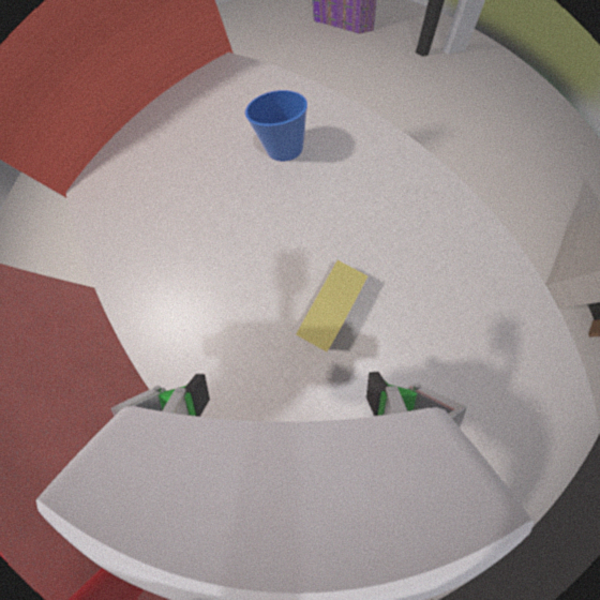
Find the depth of the block at x=331, y=305. (in centimeters) Tell me briefly. Estimated at 22.9 cm.
what is distance between the cup at x=283, y=134 and the point at x=353, y=29
(in centimeters) Tell me briefly. They're about 241.9 cm apart.
At what distance from the camera does the cup at x=283, y=134 appear? (in centimeters) Tell me briefly. 22.9 cm from the camera.
The point at x=527, y=195: how much farther than the point at x=131, y=123? (in centimeters) Tell me briefly. The point at x=527, y=195 is farther by 54.0 cm.
quick q: the point at x=109, y=385 under 30 cm from the cam? (Y/N) N
If I'm looking through this camera, how far away is the point at x=180, y=98? (in centimeters) Tell me briefly. It's 33.9 cm away.
What's the camera-distance offset of the point at x=353, y=29 beyond the point at x=479, y=387? (in centimeters) Tell me briefly. 91.7 cm farther.
